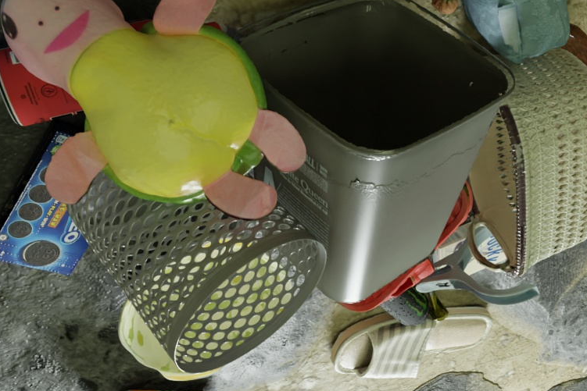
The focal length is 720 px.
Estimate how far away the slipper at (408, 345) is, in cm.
106.9
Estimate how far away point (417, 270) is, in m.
0.817
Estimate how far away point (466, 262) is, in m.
0.922
